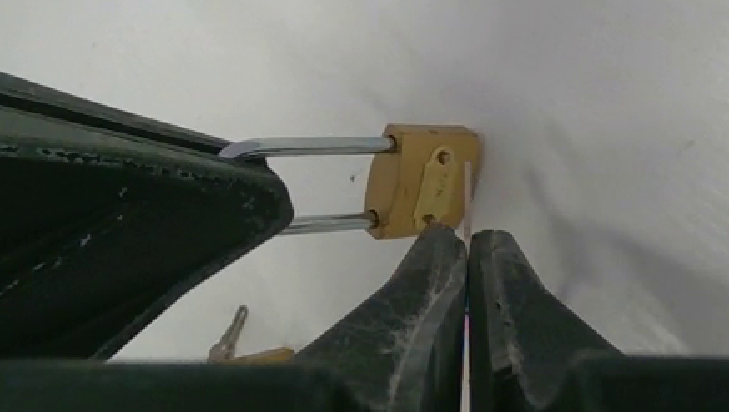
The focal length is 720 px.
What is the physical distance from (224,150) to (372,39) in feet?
0.265

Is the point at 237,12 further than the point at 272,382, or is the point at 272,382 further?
the point at 237,12

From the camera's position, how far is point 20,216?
5.12 inches

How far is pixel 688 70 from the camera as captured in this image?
0.152 m

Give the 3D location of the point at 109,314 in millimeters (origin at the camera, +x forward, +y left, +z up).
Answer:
(150, 48, -21)

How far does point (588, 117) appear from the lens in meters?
0.171

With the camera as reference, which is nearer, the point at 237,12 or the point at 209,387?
the point at 209,387

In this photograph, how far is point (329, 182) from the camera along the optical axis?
0.241 meters

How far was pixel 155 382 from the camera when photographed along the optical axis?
0.036 metres

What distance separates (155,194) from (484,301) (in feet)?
0.232

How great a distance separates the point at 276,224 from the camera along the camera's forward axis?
166 mm

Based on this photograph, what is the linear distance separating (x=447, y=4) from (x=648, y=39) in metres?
0.063

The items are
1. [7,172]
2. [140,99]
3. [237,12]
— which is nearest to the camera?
[7,172]

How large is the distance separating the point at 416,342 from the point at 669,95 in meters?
0.102

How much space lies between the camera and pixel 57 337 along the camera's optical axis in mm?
145

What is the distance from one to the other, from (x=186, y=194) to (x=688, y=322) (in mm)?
111

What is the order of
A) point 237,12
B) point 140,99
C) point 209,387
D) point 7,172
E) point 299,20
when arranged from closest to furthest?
point 209,387 → point 7,172 → point 299,20 → point 237,12 → point 140,99

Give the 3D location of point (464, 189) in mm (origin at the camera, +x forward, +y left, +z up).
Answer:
(189, -27, 5)

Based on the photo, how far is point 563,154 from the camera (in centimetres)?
17.7

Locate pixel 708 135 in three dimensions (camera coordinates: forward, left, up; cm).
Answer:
(15.0, -7.6, 1.5)

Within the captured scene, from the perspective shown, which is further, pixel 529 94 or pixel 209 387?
pixel 529 94

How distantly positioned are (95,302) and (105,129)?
0.108 feet

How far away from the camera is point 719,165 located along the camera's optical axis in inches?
5.84
